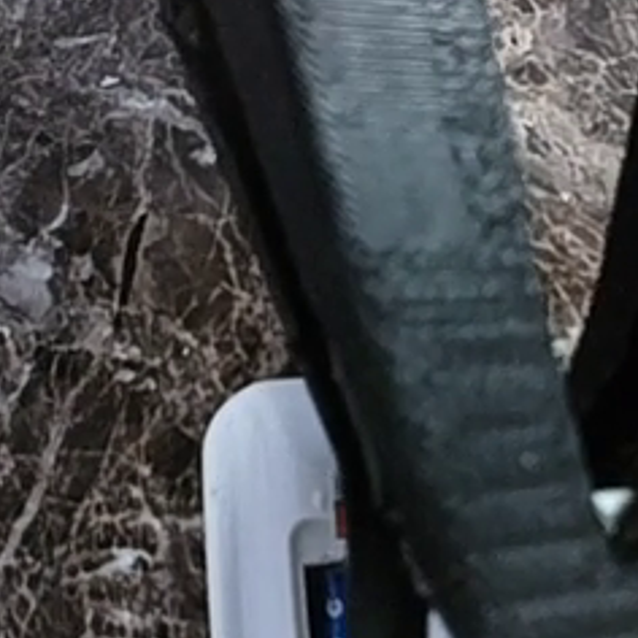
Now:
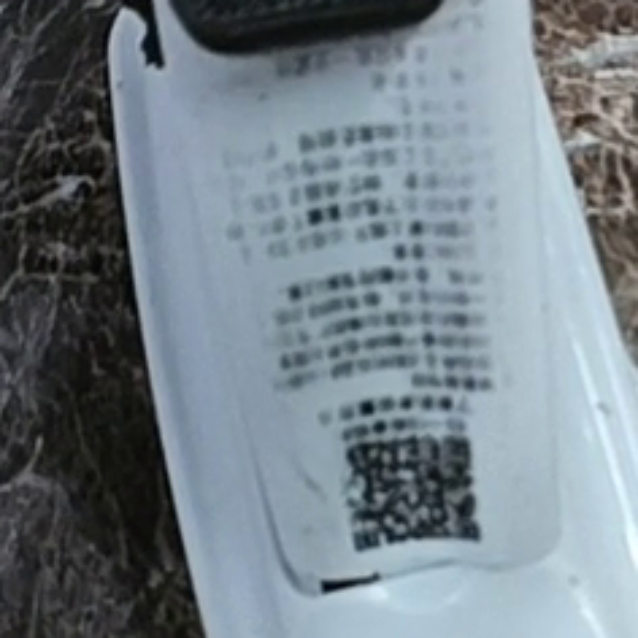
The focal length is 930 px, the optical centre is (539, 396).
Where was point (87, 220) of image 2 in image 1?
[148, 592]
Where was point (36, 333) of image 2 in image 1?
out of view
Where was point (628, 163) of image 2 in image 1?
hidden
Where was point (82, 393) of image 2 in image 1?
out of view
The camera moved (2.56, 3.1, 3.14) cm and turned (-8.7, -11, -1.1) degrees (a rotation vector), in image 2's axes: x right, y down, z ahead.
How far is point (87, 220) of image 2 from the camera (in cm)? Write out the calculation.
In image 1: (148, 592)
Lens distortion: too large to triangulate
Depth ≈ 11.0 cm
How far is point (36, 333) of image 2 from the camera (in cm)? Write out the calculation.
In image 1: out of view, so can't triangulate
Depth ≈ 10.7 cm
